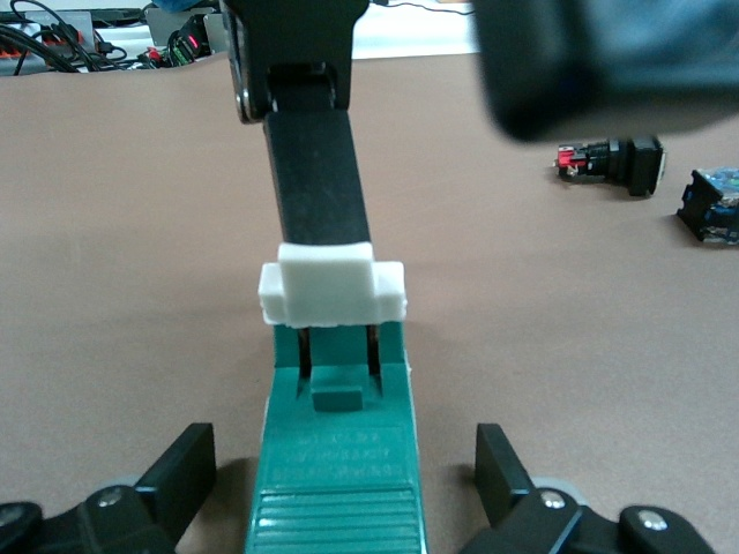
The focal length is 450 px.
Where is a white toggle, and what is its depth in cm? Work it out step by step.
Location: (330, 287)
Endpoints: (259, 285), (404, 285)
Span in pixels = 404 - 259 = 145 px
Actual span: about 4.1 cm
Distance = focal length * actual span / span in pixels = 450 * 4.1 / 145 = 12.7 cm
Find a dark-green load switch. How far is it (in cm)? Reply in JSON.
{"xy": [341, 463], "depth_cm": 11.7}
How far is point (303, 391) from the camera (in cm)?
13.6
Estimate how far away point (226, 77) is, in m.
0.554
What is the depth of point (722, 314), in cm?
20.3
